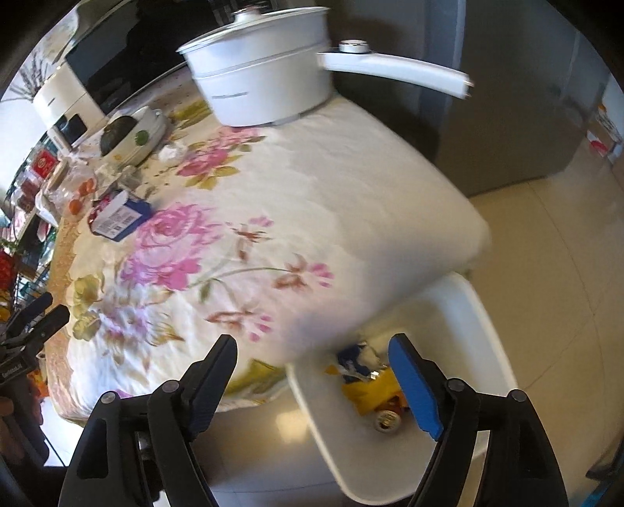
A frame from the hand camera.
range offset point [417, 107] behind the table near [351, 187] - 83 mm
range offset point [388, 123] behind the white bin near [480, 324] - 232 mm
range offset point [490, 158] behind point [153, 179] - 64 mm
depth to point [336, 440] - 228 mm
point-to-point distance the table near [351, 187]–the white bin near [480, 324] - 211 mm
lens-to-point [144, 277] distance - 246 mm
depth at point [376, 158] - 258 mm
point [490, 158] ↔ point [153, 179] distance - 687 mm
